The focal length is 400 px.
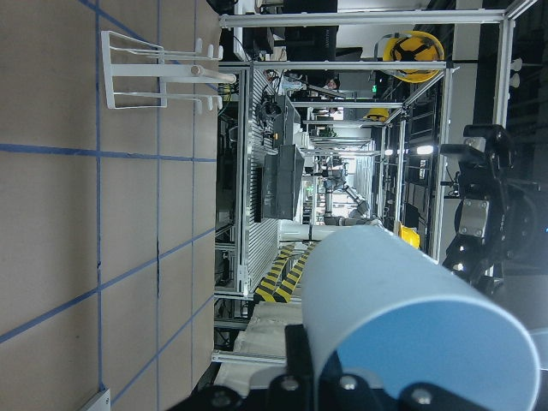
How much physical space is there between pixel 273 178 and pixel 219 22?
959 mm

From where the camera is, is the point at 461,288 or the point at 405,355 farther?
the point at 405,355

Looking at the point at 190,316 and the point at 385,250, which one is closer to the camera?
the point at 385,250

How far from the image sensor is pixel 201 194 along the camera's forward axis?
1238mm

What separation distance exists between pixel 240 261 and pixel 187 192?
3.197 ft

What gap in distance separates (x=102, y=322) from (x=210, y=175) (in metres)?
0.68

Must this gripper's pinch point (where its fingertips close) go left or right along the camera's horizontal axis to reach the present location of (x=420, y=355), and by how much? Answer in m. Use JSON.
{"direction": "right", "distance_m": 0.048}

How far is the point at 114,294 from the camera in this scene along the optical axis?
2.489 feet

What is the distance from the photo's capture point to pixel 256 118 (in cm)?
205.7

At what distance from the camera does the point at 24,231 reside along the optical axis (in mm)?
526

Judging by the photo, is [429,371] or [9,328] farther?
[9,328]

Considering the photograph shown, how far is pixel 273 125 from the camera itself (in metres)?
2.31

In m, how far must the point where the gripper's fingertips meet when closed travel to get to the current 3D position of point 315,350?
0.03

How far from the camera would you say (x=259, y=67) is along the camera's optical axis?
1933mm

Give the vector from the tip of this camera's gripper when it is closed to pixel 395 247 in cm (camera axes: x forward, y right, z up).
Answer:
(0.3, 3.6, 4.1)

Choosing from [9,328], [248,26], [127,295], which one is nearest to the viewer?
[9,328]

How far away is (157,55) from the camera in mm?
842

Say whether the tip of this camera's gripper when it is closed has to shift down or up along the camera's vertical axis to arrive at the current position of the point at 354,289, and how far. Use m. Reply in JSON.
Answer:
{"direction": "up", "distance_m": 0.029}

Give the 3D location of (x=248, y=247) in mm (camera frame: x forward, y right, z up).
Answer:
(2070, -144, -208)

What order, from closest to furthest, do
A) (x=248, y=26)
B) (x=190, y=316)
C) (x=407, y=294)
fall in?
1. (x=407, y=294)
2. (x=190, y=316)
3. (x=248, y=26)

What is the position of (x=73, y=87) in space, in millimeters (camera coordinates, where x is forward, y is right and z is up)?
(611, -313, 184)

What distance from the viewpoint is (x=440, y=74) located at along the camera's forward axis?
1.89 metres

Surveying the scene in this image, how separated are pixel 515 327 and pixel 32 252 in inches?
22.90

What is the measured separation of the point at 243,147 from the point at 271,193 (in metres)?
0.32

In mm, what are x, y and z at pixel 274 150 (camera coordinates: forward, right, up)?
(2294, -11, 329)

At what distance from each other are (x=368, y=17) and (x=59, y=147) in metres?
1.03

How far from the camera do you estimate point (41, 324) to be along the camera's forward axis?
0.56 meters
